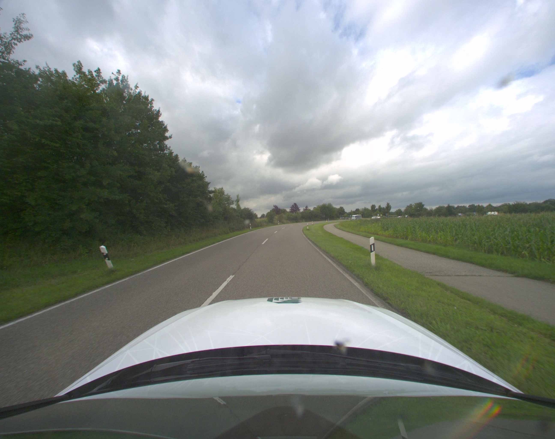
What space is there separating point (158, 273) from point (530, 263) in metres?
12.0

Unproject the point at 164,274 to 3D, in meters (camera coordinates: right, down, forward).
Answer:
(-3.57, 1.68, 6.37)

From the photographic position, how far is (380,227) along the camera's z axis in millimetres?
22236

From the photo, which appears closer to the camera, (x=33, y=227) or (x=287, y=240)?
(x=33, y=227)

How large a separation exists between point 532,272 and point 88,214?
16887mm

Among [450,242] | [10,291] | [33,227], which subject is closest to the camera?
[10,291]

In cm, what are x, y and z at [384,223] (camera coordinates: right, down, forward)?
(1226, 60, 2477)

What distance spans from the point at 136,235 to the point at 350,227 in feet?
91.4

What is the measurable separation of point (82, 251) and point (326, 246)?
1219 cm

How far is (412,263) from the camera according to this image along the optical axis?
27.4 feet

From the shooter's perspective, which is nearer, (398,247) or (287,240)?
(398,247)

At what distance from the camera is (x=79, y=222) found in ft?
32.5

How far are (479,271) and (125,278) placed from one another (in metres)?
11.4

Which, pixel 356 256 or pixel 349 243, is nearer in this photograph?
pixel 356 256

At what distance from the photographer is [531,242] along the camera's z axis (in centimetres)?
824

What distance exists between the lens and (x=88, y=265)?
831cm

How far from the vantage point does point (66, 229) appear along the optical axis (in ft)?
31.8

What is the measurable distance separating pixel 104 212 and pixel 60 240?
2.59 metres

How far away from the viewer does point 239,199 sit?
39.5 m

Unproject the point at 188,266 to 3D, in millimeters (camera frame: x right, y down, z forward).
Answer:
(-3321, 1696, 7404)

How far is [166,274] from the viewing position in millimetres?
6314

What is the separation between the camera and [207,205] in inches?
974

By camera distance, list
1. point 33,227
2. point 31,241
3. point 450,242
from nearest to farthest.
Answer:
point 33,227
point 31,241
point 450,242
